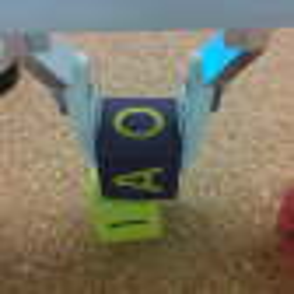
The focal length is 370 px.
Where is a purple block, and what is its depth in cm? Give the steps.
Location: (138, 148)
Edges: (96, 148), (180, 148)
Size in pixels = 180 - 96 = 84 px
Real size ≈ 3.9 cm
Distance from the camera = focal length × real size / size in pixels = 370 × 3.9 / 84 = 17.2 cm
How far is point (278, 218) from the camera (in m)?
0.199
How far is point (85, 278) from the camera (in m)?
0.191
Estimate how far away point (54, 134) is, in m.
0.263
